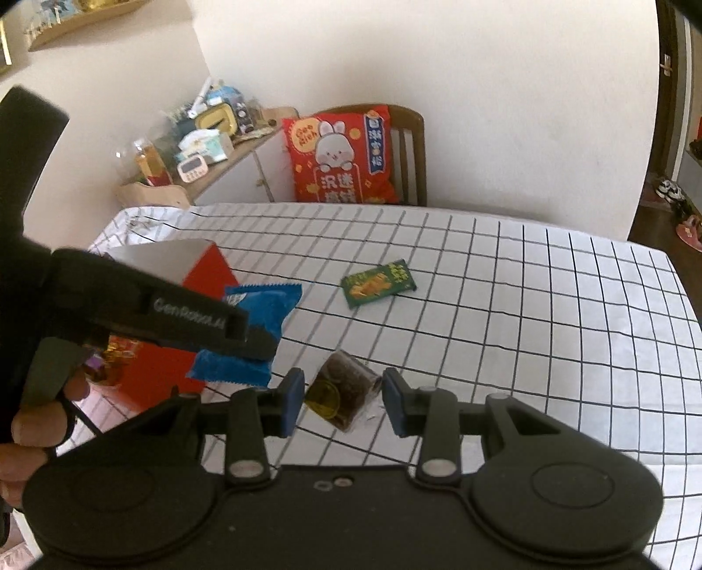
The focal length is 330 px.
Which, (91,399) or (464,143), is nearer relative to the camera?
(91,399)

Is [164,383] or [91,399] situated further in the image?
[91,399]

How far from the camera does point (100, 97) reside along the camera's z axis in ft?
2.042

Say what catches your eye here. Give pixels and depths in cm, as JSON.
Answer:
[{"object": "cluttered sideboard", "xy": [198, 149], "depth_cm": 78.7}, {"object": "red box", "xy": [211, 272], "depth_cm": 35.8}, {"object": "green snack packet", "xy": [378, 284], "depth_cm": 38.8}, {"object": "red rabbit cushion", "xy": [342, 162], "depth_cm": 96.7}]

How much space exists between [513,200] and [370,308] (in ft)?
2.983

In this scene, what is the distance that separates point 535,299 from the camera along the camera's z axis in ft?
1.102

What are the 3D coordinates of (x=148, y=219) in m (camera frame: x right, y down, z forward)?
(-0.494, -0.202, 0.700)

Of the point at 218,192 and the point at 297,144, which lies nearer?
the point at 218,192

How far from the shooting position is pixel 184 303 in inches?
4.35

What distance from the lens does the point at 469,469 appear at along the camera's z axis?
228 mm

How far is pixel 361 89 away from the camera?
911mm

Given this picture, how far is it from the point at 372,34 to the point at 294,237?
0.764m

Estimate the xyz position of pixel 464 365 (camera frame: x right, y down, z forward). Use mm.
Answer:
(119, 65, 305)

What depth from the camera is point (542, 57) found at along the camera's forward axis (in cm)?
60.8

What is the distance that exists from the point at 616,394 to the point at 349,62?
1.084m

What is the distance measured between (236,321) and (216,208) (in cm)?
62.3

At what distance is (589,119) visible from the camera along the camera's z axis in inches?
26.51

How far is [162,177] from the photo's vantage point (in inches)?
28.78
